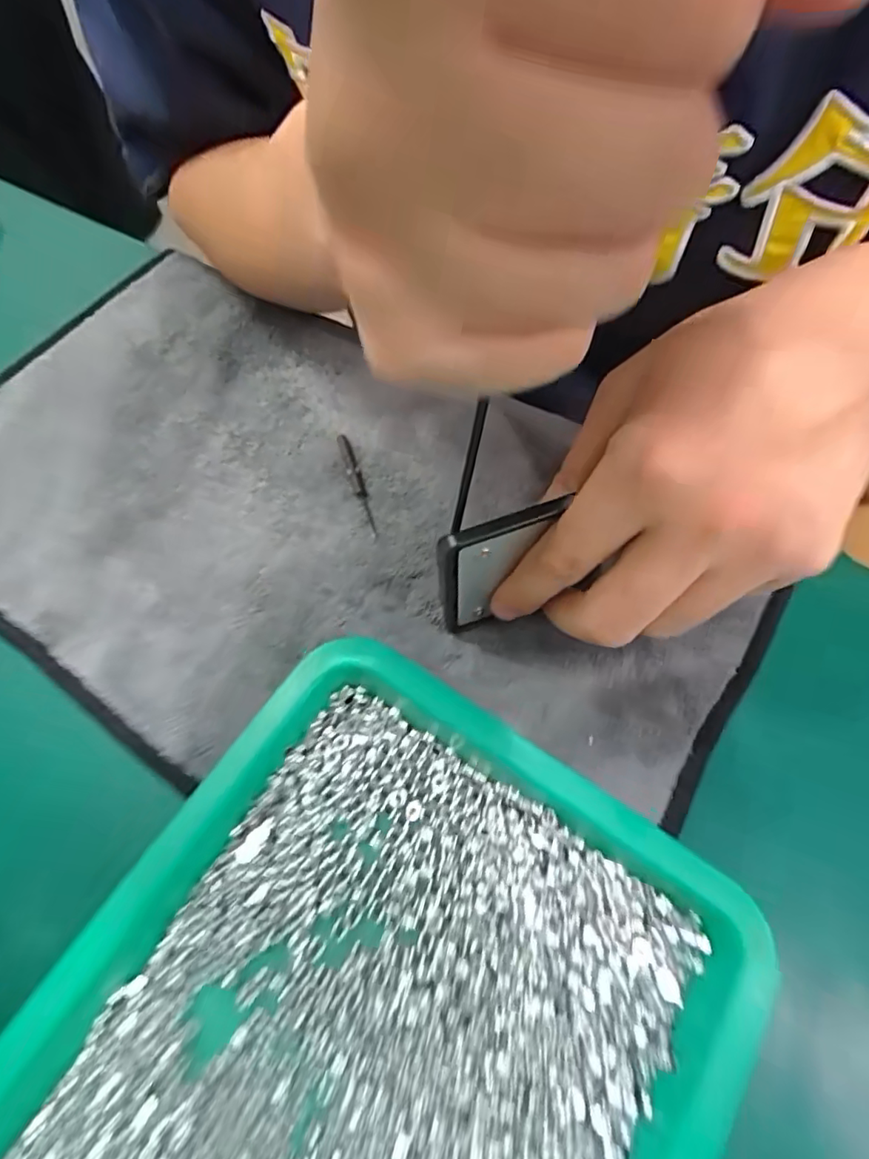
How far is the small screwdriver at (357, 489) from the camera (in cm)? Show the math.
Edge pixels: (344, 434), (374, 537)
Physical size across the view ≈ 5.0 cm
Apparent size = √((374 − 344)² + (537 − 434)²) = 107 px
Focal length ≈ 550 px
Distance from the camera = focal length × physical size / apparent size = 550 × 5.0 / 107 = 25.7 cm
